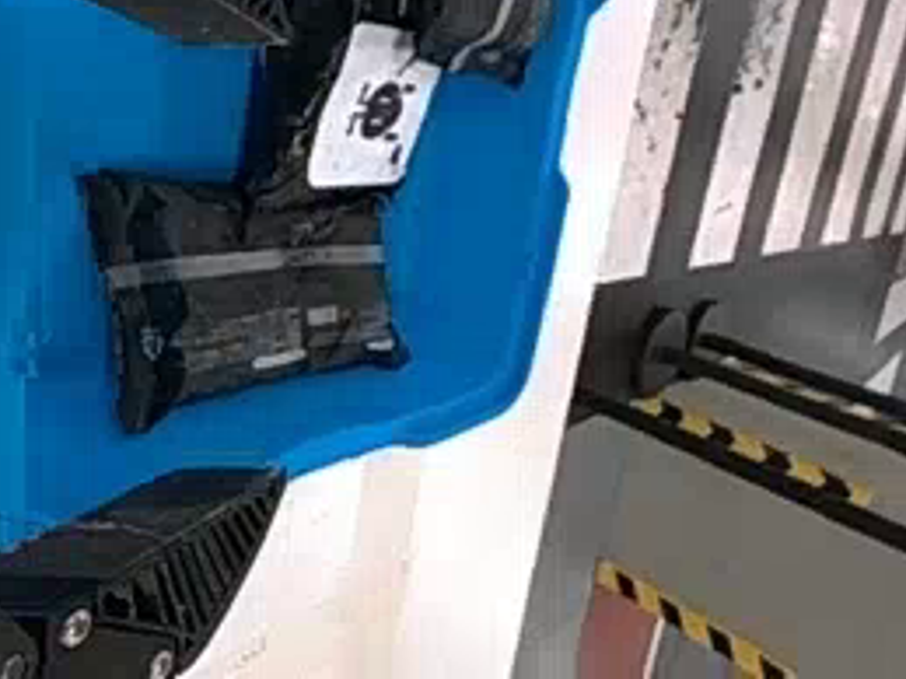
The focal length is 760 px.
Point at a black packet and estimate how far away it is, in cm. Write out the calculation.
Location: (246, 295)
Edges: (111, 304), (384, 260)
Size in the image = sqrt((384 - 111)**2 + (304 - 260)**2) = 277 px
True size ~ 10.6 cm
Distance = focal length * true size / size in the image = 760 * 10.6 / 277 = 29.1 cm
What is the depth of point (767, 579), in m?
2.396
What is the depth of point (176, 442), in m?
0.261
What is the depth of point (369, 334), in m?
0.327
